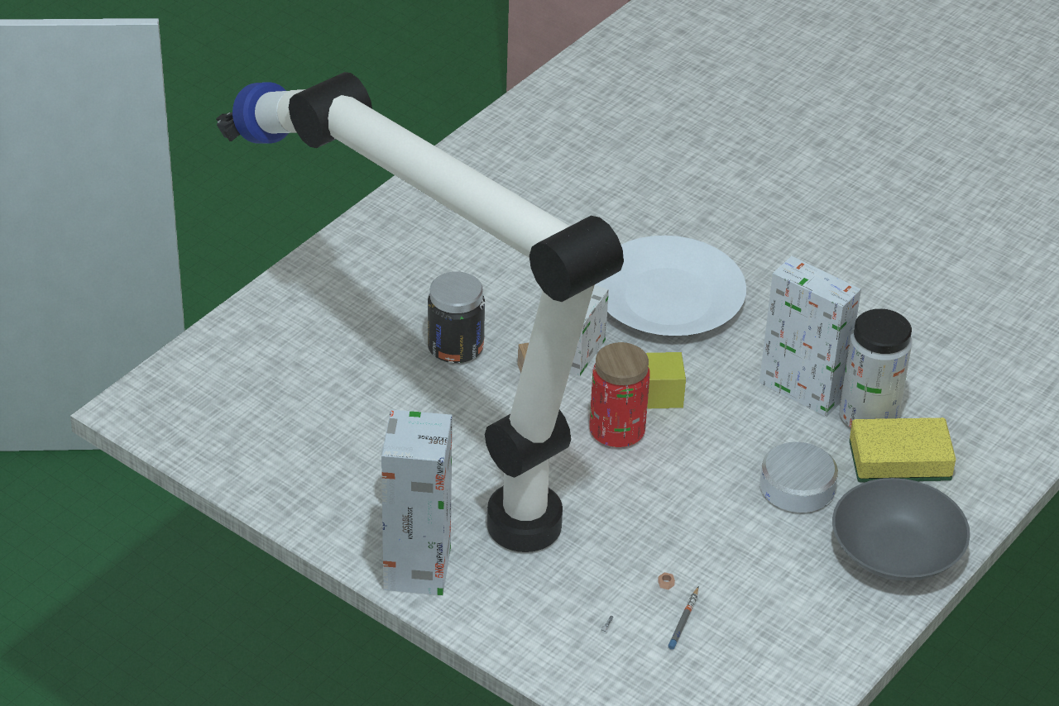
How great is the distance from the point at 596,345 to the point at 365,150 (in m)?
0.45

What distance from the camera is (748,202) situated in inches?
127.11

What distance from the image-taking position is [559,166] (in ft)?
10.74

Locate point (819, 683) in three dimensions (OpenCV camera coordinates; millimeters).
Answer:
(302, 344, 2640)

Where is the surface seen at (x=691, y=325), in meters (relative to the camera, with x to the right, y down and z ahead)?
(0.194, -0.033, 3.039)

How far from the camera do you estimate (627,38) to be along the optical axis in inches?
137.35

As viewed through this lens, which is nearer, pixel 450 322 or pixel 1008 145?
pixel 450 322

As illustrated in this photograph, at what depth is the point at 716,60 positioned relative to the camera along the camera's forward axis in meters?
3.46

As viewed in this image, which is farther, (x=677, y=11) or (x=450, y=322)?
(x=677, y=11)

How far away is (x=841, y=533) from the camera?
2768 mm

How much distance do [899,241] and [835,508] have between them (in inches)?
20.66

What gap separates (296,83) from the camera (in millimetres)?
4573

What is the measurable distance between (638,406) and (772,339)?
0.623 ft

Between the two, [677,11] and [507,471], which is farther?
[677,11]

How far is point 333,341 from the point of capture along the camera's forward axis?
9.879 feet

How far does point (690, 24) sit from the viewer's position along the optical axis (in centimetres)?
351.8

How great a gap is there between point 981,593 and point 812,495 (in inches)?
38.64
